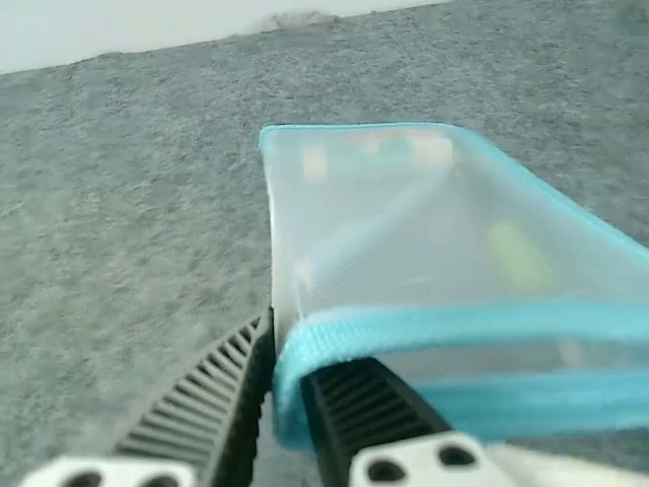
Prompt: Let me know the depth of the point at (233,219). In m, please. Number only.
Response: 0.239

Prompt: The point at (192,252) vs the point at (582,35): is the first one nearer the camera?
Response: Yes

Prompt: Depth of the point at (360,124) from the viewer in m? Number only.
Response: 0.276

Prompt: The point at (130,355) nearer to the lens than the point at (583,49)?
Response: Yes

